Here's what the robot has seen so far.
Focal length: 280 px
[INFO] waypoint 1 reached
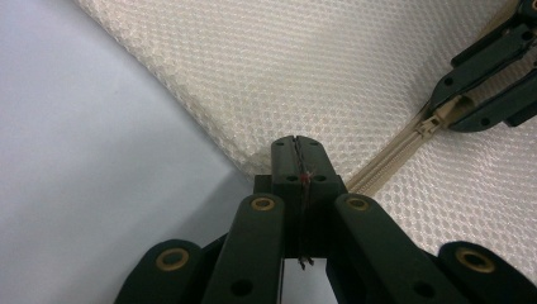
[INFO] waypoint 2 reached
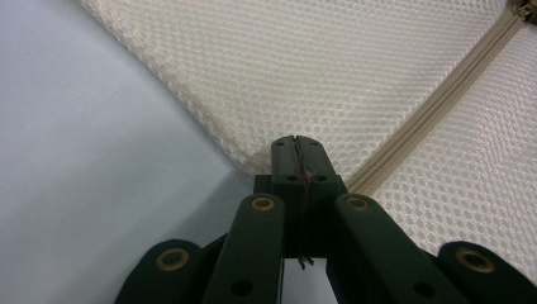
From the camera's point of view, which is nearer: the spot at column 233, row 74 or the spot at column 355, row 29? The spot at column 233, row 74
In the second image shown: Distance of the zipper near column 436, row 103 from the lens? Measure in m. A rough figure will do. 0.13 m
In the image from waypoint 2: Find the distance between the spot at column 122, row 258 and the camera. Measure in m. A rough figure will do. 0.09 m
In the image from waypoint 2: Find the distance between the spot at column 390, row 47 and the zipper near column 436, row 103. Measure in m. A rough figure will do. 0.04 m
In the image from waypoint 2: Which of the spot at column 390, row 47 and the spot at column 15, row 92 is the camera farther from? The spot at column 390, row 47
